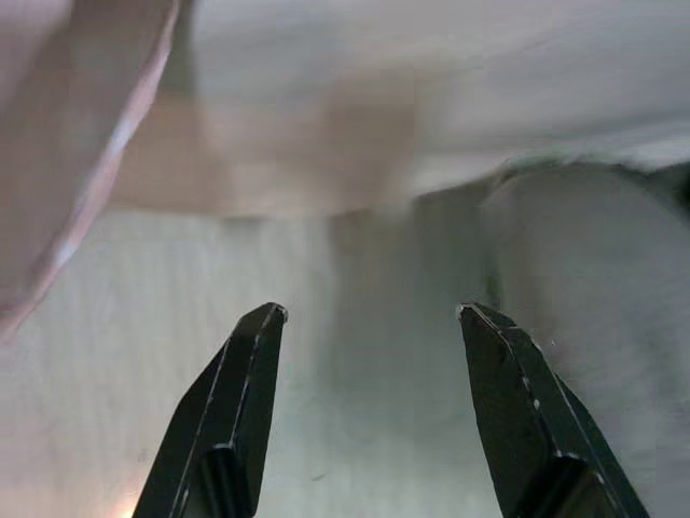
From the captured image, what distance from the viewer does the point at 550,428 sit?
67mm

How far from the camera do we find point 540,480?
6.8 centimetres

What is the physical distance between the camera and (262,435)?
0.090 metres

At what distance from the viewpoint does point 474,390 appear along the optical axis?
0.102 meters

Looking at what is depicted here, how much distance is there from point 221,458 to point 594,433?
0.191 feet

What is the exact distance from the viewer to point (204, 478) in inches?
2.48

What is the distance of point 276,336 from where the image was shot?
10.7 centimetres

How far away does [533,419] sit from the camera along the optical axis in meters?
0.071

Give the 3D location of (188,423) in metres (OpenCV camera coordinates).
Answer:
(-0.025, 0.026, 0.069)

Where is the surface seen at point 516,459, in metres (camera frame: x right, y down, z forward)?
(0.029, 0.035, 0.075)

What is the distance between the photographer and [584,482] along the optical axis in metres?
0.065

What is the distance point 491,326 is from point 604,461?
0.106ft

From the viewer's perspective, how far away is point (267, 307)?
0.111 meters

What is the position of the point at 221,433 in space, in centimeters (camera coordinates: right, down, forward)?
(-1.9, 2.7, 6.7)
